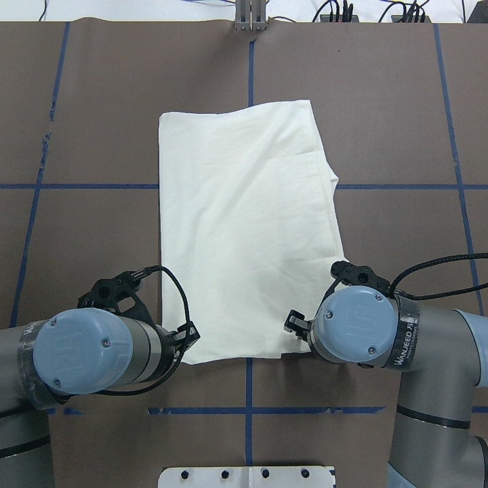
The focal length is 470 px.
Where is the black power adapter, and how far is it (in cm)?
(481, 11), 112.8 cm
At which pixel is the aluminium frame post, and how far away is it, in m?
(250, 15), 0.993 m
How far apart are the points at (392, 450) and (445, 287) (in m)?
0.400
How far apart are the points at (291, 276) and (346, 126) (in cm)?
33.4
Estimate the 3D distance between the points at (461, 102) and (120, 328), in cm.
84.4
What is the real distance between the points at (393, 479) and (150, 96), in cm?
81.6
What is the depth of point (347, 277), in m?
0.646
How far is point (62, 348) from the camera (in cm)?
42.0
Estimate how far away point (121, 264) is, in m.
0.848
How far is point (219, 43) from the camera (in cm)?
102.0
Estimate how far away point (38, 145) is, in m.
0.929
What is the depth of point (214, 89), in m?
0.981
